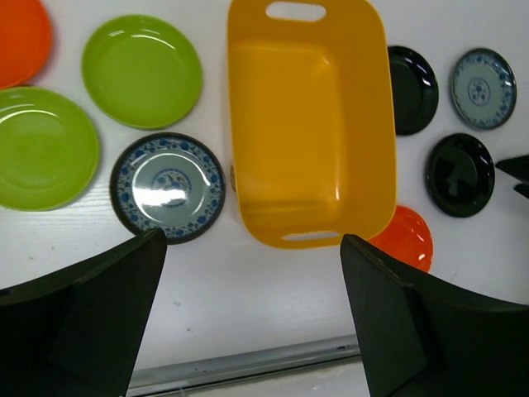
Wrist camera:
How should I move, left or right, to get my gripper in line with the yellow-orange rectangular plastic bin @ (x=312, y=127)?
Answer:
right
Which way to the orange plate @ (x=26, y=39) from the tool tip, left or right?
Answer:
left
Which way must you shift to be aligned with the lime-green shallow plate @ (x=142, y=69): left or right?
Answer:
left
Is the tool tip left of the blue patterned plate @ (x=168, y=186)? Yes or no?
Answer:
no
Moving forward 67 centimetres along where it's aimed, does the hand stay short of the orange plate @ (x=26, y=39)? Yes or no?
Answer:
no
